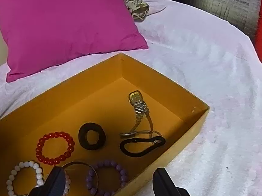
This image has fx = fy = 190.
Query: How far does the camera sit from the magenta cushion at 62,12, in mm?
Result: 393 mm
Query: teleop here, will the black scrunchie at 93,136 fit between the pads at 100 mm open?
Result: Yes
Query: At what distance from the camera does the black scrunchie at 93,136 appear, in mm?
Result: 287 mm
